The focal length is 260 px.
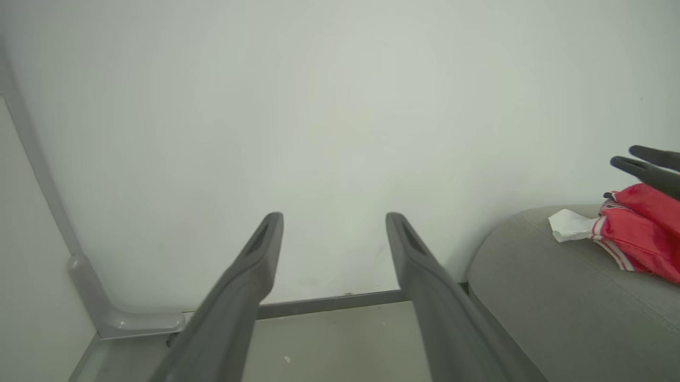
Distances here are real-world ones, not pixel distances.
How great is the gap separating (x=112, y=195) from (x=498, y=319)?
2.702 feet

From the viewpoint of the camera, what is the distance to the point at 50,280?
38.9cm

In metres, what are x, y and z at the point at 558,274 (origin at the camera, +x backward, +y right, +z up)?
(-0.467, 0.402, -0.166)

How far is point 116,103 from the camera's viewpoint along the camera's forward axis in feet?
1.250

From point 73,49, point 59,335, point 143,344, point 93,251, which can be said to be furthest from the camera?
point 143,344

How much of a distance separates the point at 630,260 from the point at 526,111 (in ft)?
1.051

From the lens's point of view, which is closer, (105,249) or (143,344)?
(105,249)

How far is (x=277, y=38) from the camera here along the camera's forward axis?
392 millimetres

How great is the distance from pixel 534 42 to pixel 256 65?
1.657 ft

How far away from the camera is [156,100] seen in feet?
1.286

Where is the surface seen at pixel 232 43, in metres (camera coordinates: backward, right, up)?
(-0.382, -0.160, 0.210)

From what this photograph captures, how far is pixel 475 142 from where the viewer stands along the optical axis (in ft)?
1.808

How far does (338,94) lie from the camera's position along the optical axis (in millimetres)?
448

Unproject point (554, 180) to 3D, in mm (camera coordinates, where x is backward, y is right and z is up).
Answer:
(-651, 545, 10)

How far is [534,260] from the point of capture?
0.510m

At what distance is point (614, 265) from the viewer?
1.352 feet

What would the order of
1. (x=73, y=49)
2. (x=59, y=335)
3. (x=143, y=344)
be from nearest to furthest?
(x=73, y=49) < (x=59, y=335) < (x=143, y=344)

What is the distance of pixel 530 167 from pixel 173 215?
781 mm

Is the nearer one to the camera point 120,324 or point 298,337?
point 120,324

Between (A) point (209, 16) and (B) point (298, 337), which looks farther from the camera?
(B) point (298, 337)

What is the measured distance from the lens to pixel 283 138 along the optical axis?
1.518ft

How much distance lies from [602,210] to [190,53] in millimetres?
716

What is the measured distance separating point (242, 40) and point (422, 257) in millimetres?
420
